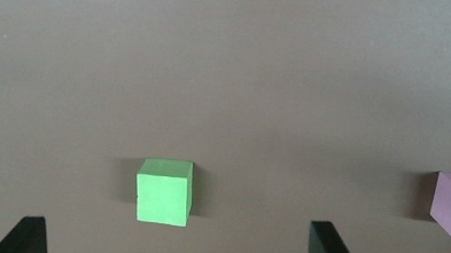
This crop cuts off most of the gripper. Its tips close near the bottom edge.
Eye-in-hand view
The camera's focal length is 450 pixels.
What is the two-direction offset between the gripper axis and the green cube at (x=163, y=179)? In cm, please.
left: 4.1 cm, then down: 8.9 cm
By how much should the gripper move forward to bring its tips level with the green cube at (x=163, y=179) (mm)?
347 mm
